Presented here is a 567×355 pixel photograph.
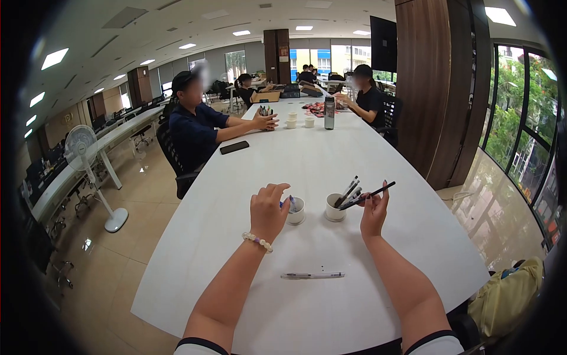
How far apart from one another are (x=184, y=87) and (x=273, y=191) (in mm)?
946

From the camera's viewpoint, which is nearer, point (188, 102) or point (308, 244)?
point (308, 244)

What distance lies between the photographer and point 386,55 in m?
1.805

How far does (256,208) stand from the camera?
357 mm

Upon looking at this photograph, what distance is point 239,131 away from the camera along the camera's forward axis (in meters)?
1.071

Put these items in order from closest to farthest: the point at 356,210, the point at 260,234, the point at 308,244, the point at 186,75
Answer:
the point at 260,234 → the point at 308,244 → the point at 356,210 → the point at 186,75

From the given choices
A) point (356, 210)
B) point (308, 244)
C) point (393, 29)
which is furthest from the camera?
point (393, 29)

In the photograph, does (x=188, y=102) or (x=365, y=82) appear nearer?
(x=188, y=102)

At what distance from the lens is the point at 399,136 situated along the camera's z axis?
5.202 feet

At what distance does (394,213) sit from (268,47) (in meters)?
5.408

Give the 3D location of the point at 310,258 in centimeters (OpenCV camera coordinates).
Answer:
(4.3, 22.7, 39.6)

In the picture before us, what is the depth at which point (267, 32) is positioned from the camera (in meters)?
4.012

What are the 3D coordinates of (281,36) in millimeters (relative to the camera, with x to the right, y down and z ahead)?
(-307, -3460, 4026)

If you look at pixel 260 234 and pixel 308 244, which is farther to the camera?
pixel 308 244

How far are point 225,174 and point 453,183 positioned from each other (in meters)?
2.156

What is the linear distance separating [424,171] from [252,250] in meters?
1.732

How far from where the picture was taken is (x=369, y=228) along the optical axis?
1.260 ft

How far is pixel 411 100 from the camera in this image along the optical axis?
1.389 m

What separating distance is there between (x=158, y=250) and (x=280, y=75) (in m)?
5.600

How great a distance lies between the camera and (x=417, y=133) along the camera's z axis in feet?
4.554

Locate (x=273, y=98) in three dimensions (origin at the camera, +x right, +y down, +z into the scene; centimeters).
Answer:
(-20.8, -72.8, 190.1)

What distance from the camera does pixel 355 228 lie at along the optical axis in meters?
0.470

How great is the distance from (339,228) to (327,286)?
180 millimetres
